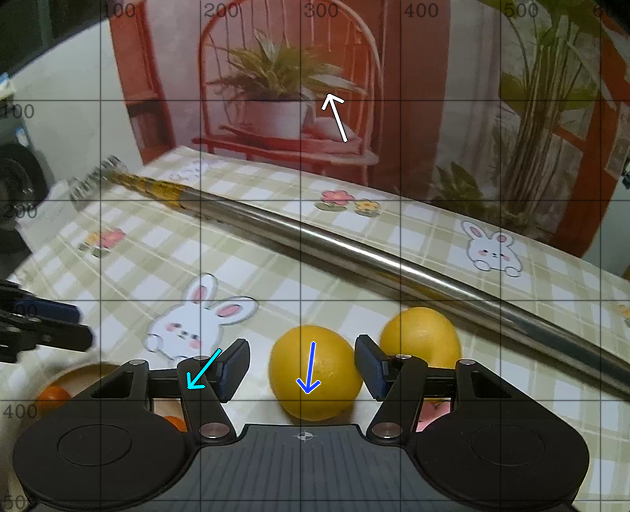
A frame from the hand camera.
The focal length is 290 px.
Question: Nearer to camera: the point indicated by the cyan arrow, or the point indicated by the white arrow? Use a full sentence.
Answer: Comparing how far the point indicated by the cyan arrow and the point indicated by the white arrow are from the camera, the nearer is the point indicated by the cyan arrow.

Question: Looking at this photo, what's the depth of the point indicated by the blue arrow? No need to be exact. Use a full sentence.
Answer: The point indicated by the blue arrow is at a depth of 0.13 m.

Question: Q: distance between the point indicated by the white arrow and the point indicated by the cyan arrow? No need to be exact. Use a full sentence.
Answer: The distance of the point indicated by the white arrow from the point indicated by the cyan arrow is about 0.61 m.

